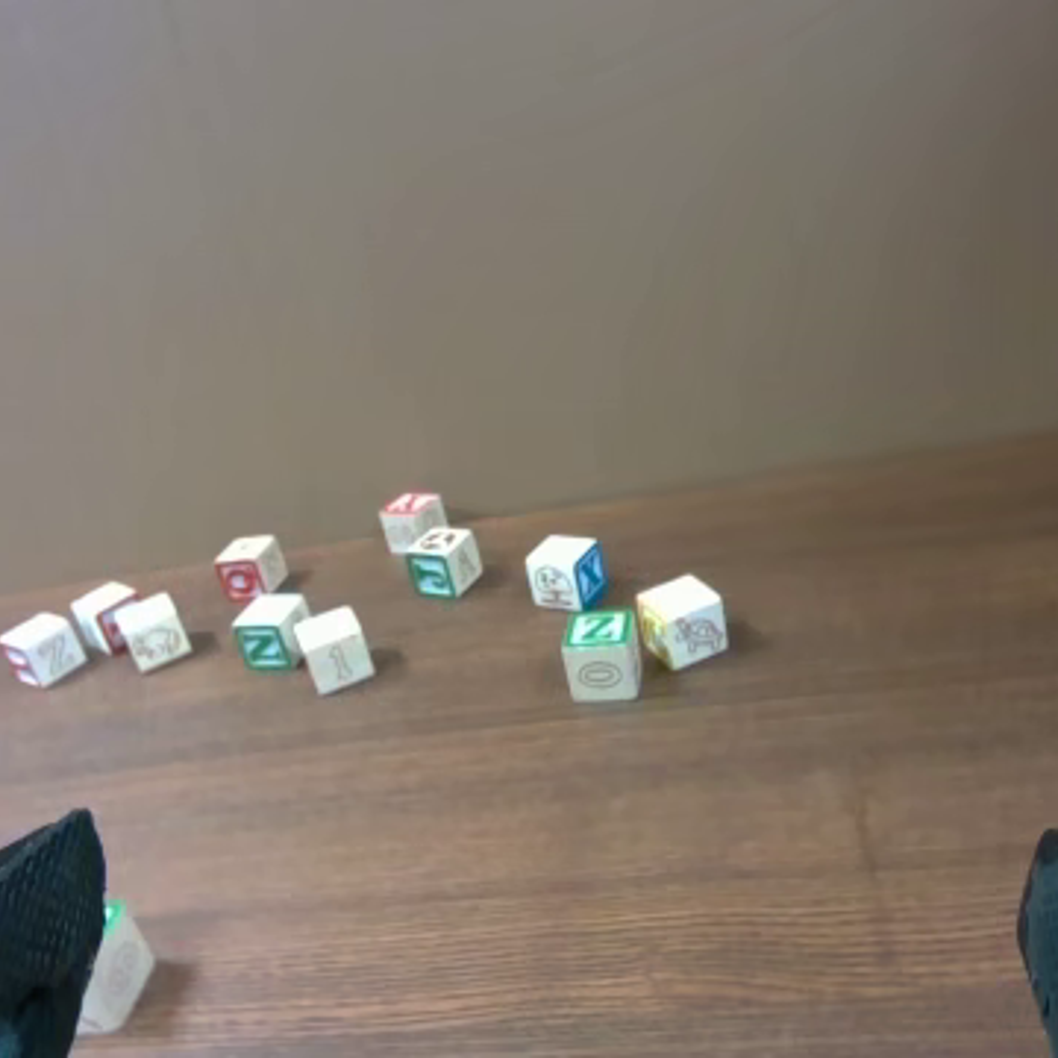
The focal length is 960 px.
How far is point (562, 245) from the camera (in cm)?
57.1
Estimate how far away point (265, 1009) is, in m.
0.318
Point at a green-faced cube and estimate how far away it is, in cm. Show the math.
Position in the image: (603, 633)
Edge pixels: (596, 611), (606, 702)
Apparent size = sqrt((606 - 596)**2 + (702 - 611)**2) = 92 px
Physical size ~ 4.2 cm
Distance = focal length * physical size / apparent size = 960 * 4.2 / 92 = 43.8 cm
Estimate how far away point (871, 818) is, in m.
0.346
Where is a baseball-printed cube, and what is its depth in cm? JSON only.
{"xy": [39, 645], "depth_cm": 54.4}
